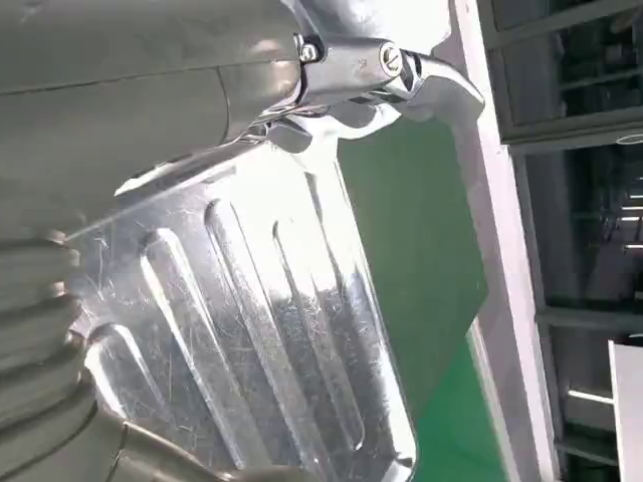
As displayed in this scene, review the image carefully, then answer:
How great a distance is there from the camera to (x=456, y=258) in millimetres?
628

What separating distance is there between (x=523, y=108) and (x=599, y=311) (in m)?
1.116

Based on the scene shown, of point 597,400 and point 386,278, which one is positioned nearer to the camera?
point 386,278

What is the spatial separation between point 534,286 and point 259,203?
98.00 inches

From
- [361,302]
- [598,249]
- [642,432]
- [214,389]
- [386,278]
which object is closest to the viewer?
[214,389]

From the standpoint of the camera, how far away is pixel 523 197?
92.29 inches

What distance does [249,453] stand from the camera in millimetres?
248

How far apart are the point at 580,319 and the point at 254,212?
96.28 inches

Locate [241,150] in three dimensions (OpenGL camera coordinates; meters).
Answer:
(-0.047, 0.053, -0.252)

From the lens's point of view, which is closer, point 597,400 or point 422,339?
point 422,339

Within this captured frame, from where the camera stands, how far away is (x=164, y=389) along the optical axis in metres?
0.207

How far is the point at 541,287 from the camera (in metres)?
2.449

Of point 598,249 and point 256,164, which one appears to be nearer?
point 256,164

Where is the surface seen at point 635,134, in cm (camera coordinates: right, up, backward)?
(134.7, 46.0, -186.8)

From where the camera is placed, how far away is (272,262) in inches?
10.64

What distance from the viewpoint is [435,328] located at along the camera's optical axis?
0.566 meters

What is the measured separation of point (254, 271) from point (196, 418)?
0.283 ft

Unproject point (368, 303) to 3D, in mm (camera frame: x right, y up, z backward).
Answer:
(35, -48, -331)

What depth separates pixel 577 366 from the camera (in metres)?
2.410

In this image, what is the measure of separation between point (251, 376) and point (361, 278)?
115mm

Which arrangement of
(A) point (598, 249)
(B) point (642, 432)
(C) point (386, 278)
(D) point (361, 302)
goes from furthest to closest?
(A) point (598, 249) → (B) point (642, 432) → (C) point (386, 278) → (D) point (361, 302)

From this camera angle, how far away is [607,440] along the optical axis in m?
2.347

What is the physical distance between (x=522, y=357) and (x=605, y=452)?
0.605 meters
